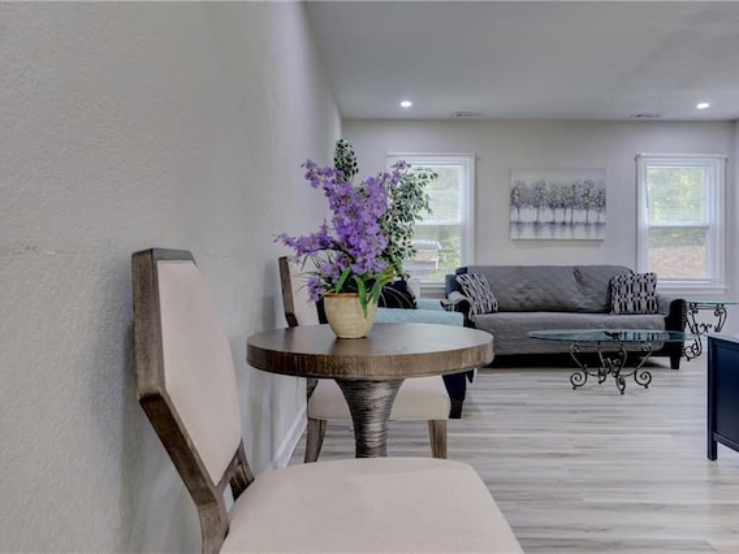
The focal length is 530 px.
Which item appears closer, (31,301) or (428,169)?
(31,301)

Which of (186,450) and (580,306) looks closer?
(186,450)

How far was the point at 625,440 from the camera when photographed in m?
3.00

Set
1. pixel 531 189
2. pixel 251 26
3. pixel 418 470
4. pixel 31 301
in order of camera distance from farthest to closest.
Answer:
pixel 531 189 → pixel 251 26 → pixel 418 470 → pixel 31 301

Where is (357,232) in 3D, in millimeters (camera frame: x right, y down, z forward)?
(-34, -122, 1431)

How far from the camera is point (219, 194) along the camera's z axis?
4.95 ft

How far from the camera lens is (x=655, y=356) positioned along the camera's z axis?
541 centimetres

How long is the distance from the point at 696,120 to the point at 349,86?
4.36 m

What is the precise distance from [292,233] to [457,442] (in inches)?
57.8

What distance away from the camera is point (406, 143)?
644 cm

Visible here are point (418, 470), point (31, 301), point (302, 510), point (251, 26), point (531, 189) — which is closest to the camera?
point (31, 301)

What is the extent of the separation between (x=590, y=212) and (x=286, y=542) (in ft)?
20.7

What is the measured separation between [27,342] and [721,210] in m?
7.54

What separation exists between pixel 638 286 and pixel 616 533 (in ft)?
13.9

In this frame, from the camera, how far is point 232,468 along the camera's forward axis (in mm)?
1029

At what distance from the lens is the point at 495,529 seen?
0.89 meters

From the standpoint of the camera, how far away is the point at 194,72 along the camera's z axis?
1.29 metres

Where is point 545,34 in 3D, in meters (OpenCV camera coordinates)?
(1.30, -1.79, 3.93)

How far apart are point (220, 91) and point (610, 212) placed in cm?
596

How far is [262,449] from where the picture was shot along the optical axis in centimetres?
208

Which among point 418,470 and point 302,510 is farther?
point 418,470

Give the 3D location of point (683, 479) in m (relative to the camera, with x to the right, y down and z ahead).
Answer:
(1.43, 0.92, 2.44)

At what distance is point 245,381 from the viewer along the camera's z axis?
1.81 meters
